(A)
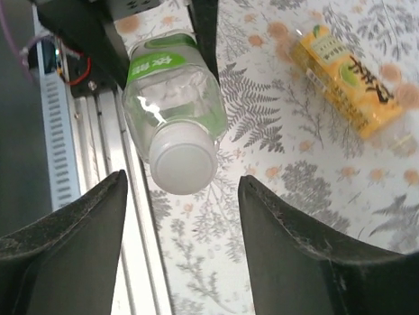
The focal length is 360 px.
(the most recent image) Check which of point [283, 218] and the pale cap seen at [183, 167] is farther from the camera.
As for point [283, 218] and the pale cap seen at [183, 167], the farther away is the pale cap seen at [183, 167].
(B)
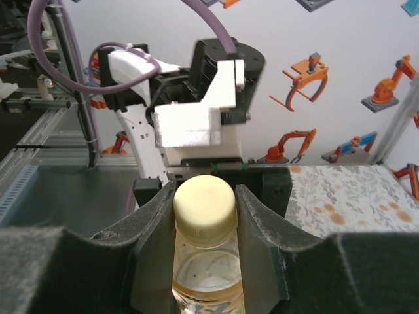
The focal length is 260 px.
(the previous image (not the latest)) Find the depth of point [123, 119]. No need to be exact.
From where the picture was taken, point [123, 119] is about 51 centimeters away.
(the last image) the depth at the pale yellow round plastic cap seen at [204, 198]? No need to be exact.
Looking through the camera, the pale yellow round plastic cap seen at [204, 198] is about 12 centimeters away.
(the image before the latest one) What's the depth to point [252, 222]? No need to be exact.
Point [252, 222] lies at roughly 12 centimeters from the camera.
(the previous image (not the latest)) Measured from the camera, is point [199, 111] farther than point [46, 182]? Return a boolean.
False
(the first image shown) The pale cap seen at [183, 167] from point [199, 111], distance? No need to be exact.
In the real scene, the pale cap seen at [183, 167] and point [199, 111] are separated by 4 centimeters, point to point.
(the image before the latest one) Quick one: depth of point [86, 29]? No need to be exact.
From where the picture was taken, point [86, 29] is about 20 centimeters away.
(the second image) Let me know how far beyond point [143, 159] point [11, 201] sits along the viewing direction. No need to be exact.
The difference in camera distance, point [11, 201] minus point [143, 159], is 18 centimeters.
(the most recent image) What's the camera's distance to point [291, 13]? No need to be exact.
The estimated depth of point [291, 13] from the camera is 65 centimeters.
